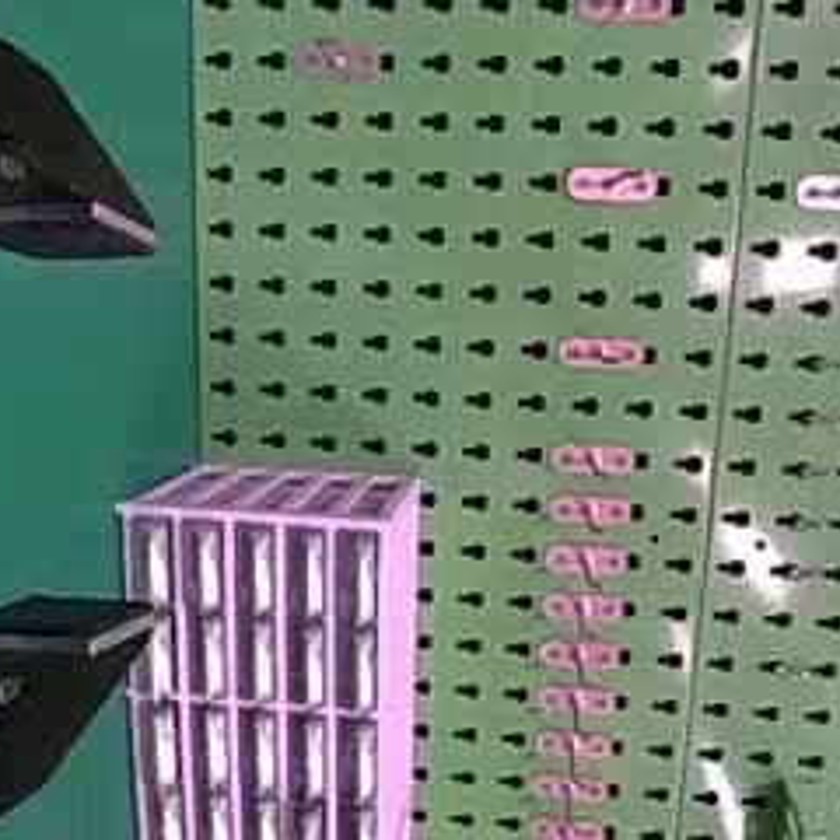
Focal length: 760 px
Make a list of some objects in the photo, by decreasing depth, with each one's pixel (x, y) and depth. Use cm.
1. pink pegboard hook: [572, 789]; 77.3 cm
2. pink pegboard hook: [554, 743]; 76.6 cm
3. pink pegboard hook: [565, 701]; 75.7 cm
4. pink pegboard hook: [565, 656]; 74.9 cm
5. pink pegboard hook: [565, 607]; 73.9 cm
6. pink pegboard hook: [593, 561]; 72.8 cm
7. pink pegboard hook: [568, 509]; 72.3 cm
8. pink pegboard hook: [575, 460]; 71.4 cm
9. pink pegboard hook: [575, 351]; 69.7 cm
10. pink pegboard hook: [582, 183]; 66.9 cm
11. pink pegboard hook: [323, 57]; 66.8 cm

